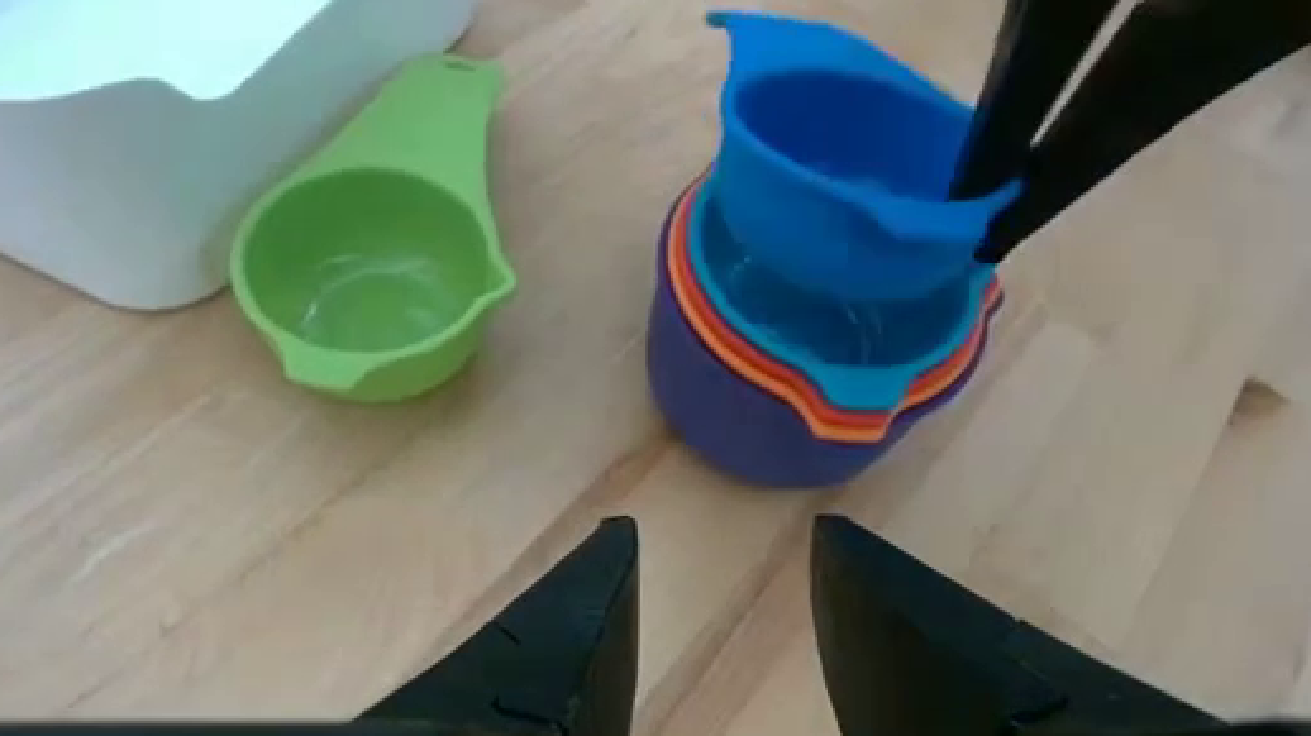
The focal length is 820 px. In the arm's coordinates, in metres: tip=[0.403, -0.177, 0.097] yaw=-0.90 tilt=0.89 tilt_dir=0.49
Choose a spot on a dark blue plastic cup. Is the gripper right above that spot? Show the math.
Dark blue plastic cup: at (778, 433)
Going straight down, the gripper lands at: (604, 709)
Error right in the picture: about 0.033 m
Error up in the picture: about 0.056 m
Picture right, in the arm's axes = (cos(yaw), sin(yaw)) = (cos(-0.90), sin(-0.90)) = (0.622, -0.783)
Picture up, in the arm's axes = (-sin(yaw), cos(yaw)) = (0.783, 0.622)
Move = error right * picture right + error up * picture up = 0.033 * (0.622, -0.783) + 0.056 * (0.783, 0.622) = (0.064, 0.009) m
New position = tip + move = (0.403, -0.177) + (0.064, 0.009) = (0.467, -0.168) m
Length of the move = sqrt(0.064^2 + 0.009^2) = 0.065 m
Lined up (within 0.02 m)? 0.065 >= 0.02, so no
